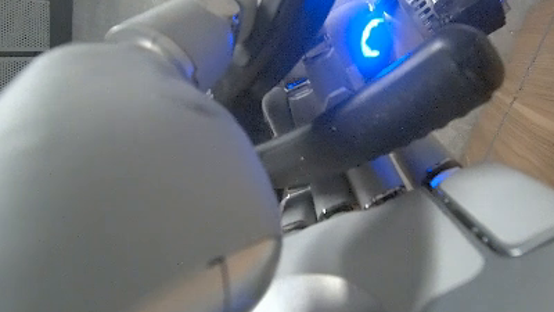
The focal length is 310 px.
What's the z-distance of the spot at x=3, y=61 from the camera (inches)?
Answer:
48.1 in.
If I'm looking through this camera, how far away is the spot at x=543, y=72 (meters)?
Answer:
0.470 m.
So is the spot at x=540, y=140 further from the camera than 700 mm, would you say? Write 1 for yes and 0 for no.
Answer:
0
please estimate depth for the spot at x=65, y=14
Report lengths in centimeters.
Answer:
128.1 cm.
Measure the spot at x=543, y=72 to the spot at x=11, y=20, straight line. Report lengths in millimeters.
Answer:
1564 mm.
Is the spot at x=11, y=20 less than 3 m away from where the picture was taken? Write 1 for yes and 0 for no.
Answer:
1
